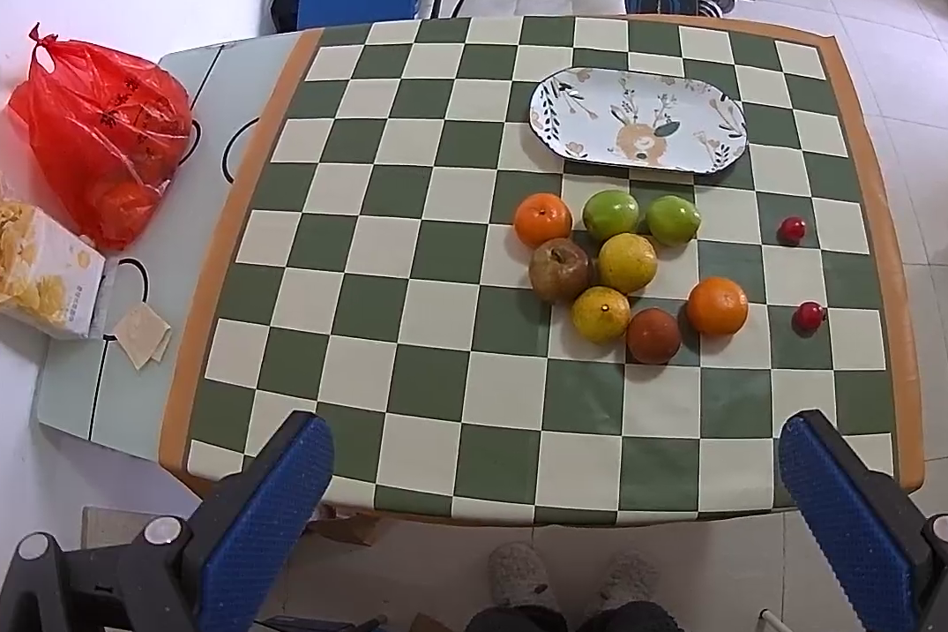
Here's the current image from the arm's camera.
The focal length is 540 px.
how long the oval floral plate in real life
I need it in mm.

Roughly 277 millimetres.

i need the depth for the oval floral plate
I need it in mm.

About 684 millimetres from the camera.

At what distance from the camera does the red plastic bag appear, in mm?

Around 517 millimetres.

